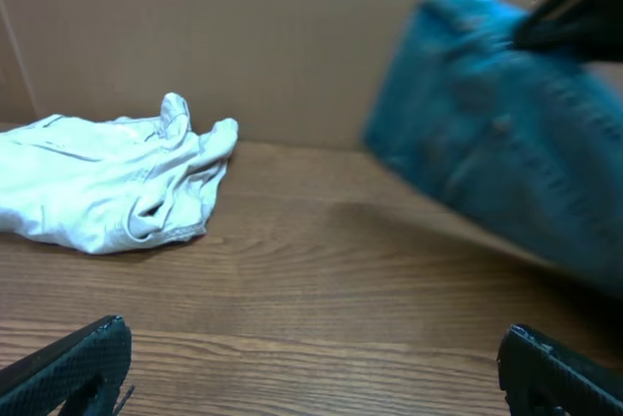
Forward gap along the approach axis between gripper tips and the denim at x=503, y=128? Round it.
~21 cm.
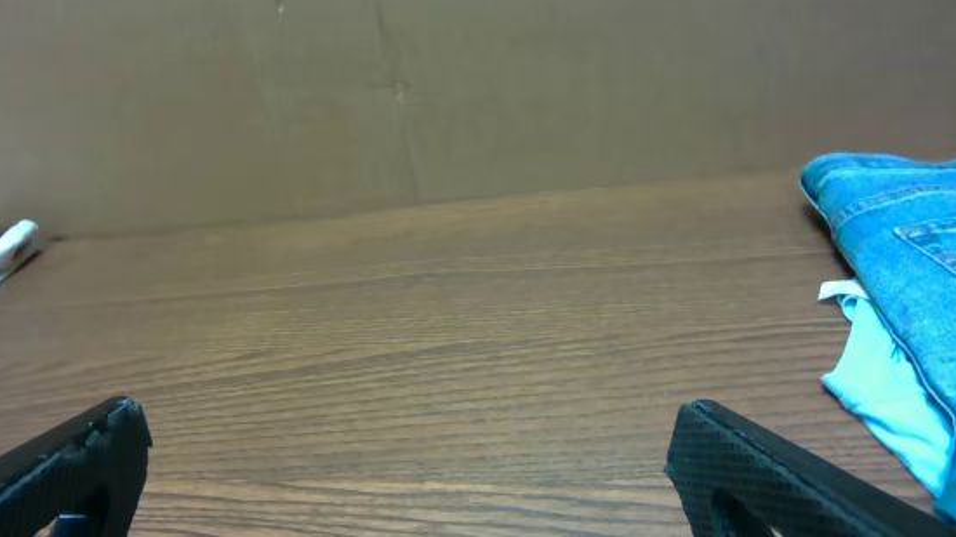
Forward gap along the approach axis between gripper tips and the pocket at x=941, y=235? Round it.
~26 cm.
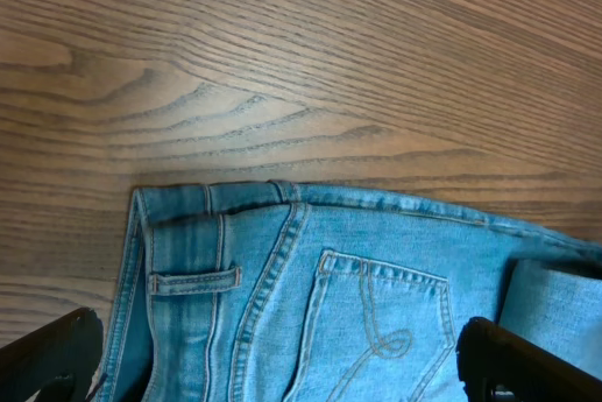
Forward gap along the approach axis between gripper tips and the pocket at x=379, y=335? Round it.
~13 cm.
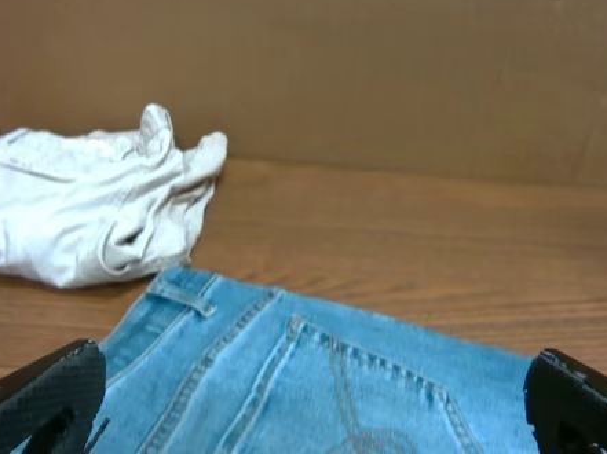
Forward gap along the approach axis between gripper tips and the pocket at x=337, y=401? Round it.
~12 cm.
